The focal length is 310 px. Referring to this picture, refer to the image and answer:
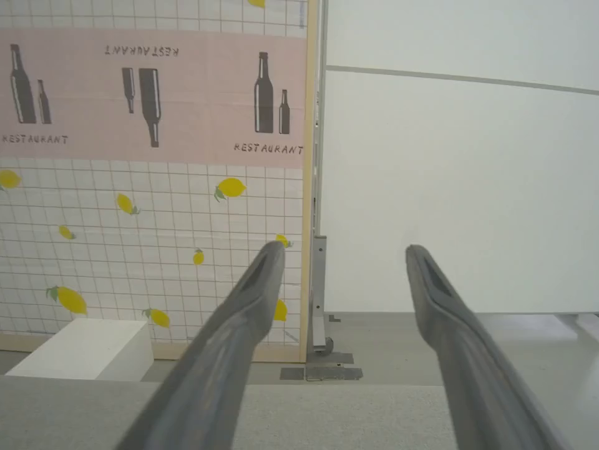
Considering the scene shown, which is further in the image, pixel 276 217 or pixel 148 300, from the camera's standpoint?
pixel 148 300

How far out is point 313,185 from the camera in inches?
34.93

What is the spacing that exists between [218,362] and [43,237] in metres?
1.097

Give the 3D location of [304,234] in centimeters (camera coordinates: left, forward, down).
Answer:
(-1.6, 86.9, 2.8)

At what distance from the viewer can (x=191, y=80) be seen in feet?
2.557

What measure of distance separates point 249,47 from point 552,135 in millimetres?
955

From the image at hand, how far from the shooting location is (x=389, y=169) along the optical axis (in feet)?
3.197

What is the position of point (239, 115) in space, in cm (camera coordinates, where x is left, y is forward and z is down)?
(14.6, 79.5, -27.3)

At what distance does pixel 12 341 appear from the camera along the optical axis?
3.400ft

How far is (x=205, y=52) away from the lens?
0.760m

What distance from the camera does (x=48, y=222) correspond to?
906 mm

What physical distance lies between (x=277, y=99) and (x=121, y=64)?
382 millimetres

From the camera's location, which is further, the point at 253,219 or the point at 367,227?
the point at 367,227

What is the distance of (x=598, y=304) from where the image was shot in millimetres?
1049

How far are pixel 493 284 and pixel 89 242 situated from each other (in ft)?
4.294

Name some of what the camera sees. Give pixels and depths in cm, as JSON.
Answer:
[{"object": "white box", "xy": [85, 350], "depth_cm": 85.6}, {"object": "white partition", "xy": [483, 187], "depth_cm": 96.6}]

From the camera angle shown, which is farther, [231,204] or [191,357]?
[231,204]

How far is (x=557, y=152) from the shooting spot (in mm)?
916
